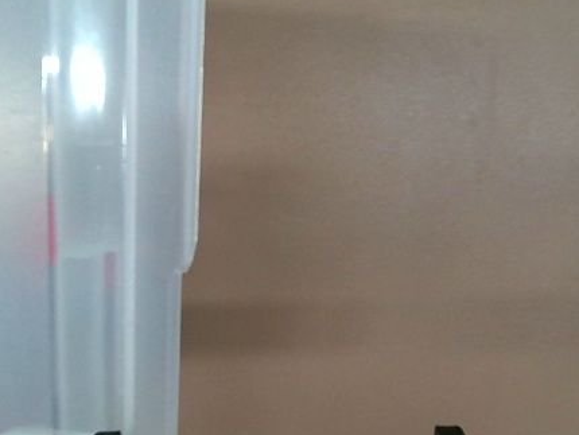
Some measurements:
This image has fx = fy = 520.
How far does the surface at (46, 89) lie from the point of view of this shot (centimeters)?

roughly 23.8 cm

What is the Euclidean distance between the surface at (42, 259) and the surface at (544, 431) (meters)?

roughly 0.312 m

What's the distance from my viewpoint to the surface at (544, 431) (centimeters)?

roughly 32.0 cm

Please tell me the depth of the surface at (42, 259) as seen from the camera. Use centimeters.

roughly 24.1 cm

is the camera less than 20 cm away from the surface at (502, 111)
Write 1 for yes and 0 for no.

0

